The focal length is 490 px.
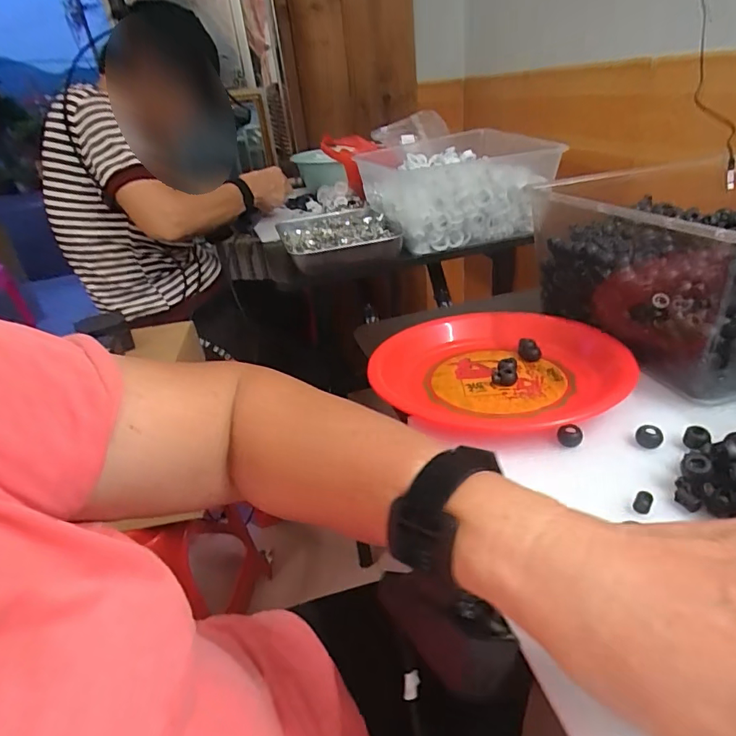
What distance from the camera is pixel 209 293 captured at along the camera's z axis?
3.378 feet

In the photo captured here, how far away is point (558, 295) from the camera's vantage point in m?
0.565

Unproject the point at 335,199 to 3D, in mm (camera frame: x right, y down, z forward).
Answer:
(-74, -394, 1144)

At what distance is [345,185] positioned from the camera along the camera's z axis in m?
1.185

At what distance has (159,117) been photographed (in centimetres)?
94.5

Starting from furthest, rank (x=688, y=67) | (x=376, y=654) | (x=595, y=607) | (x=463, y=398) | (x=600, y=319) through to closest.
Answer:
(x=688, y=67), (x=376, y=654), (x=600, y=319), (x=463, y=398), (x=595, y=607)

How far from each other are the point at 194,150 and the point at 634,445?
3.194 ft

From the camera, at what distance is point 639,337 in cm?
46.4

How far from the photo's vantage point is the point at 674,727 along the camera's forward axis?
0.148 m

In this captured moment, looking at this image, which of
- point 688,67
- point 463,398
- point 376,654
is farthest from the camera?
point 688,67

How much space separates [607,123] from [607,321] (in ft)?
2.969

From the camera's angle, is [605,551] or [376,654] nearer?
[605,551]

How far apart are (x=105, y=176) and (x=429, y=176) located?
550 mm

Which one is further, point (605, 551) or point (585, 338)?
point (585, 338)

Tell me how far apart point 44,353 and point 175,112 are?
0.897 meters

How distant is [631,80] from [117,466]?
3.914 feet

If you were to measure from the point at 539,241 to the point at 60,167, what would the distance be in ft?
2.830

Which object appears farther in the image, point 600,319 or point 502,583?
point 600,319

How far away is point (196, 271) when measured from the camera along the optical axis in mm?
1029

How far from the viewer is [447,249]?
0.845 meters

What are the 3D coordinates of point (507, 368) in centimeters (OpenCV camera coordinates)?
(12.7, 0.1, 44.4)

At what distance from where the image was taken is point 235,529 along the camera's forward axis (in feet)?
3.846

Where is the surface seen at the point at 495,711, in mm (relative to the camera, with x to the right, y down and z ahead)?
(165, 442, 622)
